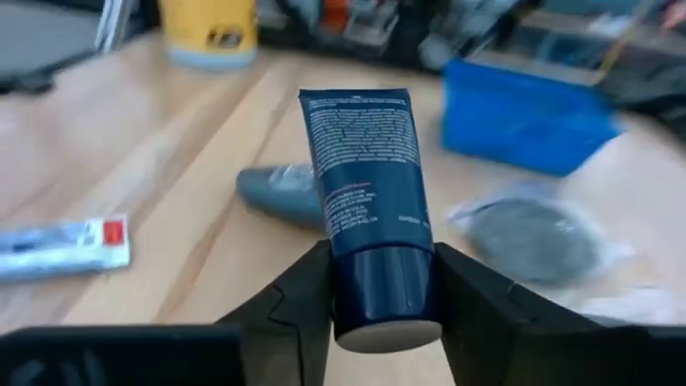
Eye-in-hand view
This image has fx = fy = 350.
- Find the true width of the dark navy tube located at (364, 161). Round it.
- 3 cm
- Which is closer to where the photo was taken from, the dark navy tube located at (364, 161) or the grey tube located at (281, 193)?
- the dark navy tube
